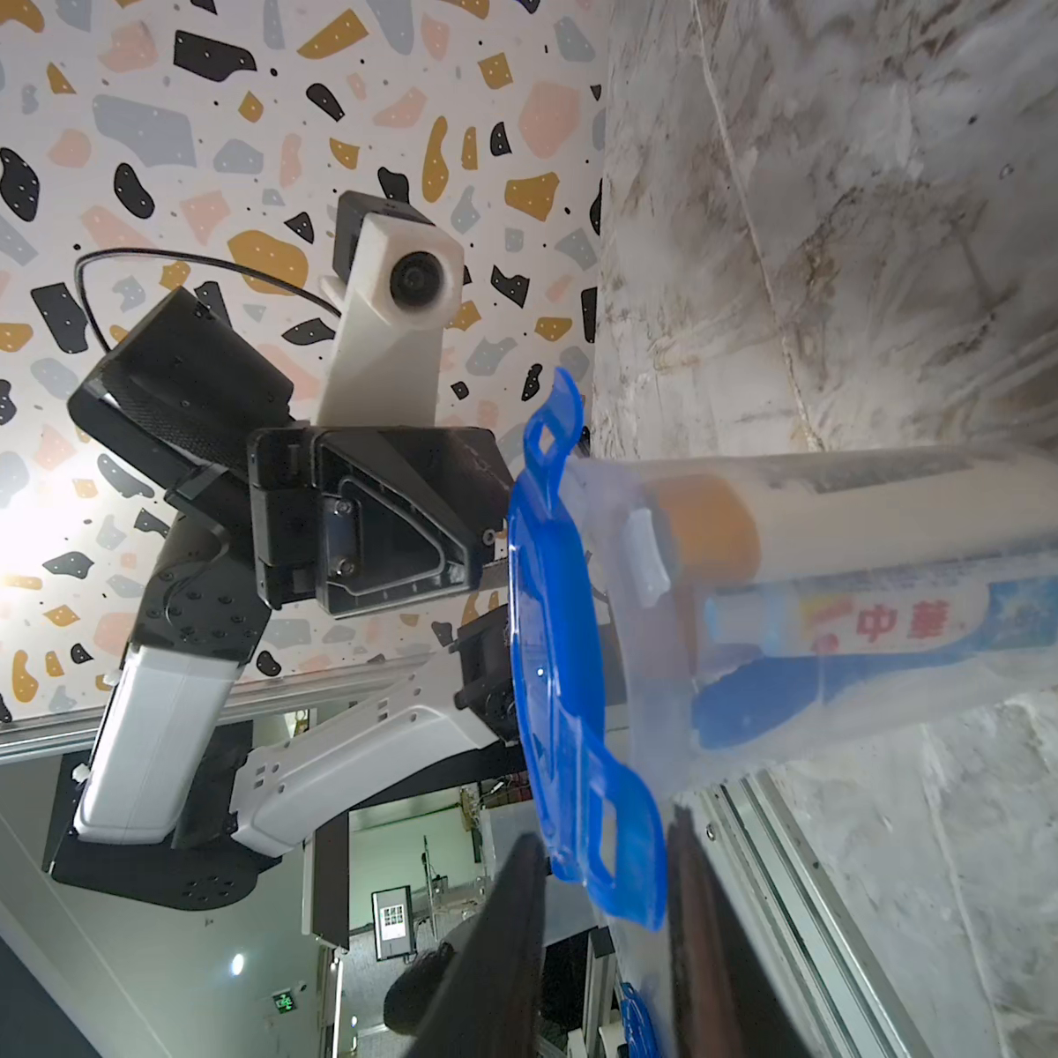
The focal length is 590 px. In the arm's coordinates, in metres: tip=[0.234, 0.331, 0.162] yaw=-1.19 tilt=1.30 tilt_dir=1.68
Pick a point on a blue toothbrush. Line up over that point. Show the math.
Blue toothbrush: at (759, 706)
Where the gripper would land: (615, 862)
Error right in the image ~ -0.027 m (as if seen from straight overhead; perspective puts the point's pixel right of the landing spot)
Error up in the image ~ 0.006 m
Image right, in the arm's axes = (cos(yaw), sin(yaw)) = (cos(-1.19), sin(-1.19)) = (0.372, -0.928)
Image up, in the arm's axes = (-sin(yaw), cos(yaw)) = (0.928, 0.372)
Move = error right * image right + error up * image up = -0.027 * (0.372, -0.928) + 0.006 * (0.928, 0.372) = (-0.004, 0.027) m
Goal = tip + move = (0.234, 0.331) + (-0.004, 0.027) = (0.230, 0.358) m
Distance to move = sqrt((-0.004)**2 + 0.027**2) = 0.027 m
Already lined up (within 0.02 m)? 0.027 >= 0.02, so no
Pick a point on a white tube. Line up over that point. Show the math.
White tube: at (916, 623)
Where the gripper would land: (615, 862)
Error right in the image ~ -0.031 m (as if seen from straight overhead; perspective puts the point's pixel right of the landing spot)
Error up in the image ~ 0.018 m
Image right, in the arm's axes = (cos(yaw), sin(yaw)) = (cos(-1.19), sin(-1.19)) = (0.372, -0.928)
Image up, in the arm's axes = (-sin(yaw), cos(yaw)) = (0.928, 0.372)
Move = error right * image right + error up * image up = -0.031 * (0.372, -0.928) + 0.018 * (0.928, 0.372) = (0.005, 0.035) m
Goal = tip + move = (0.234, 0.331) + (0.005, 0.035) = (0.239, 0.366) m
Distance to move = sqrt(0.005**2 + 0.035**2) = 0.035 m
Already lined up (within 0.02 m)? 0.035 >= 0.02, so no
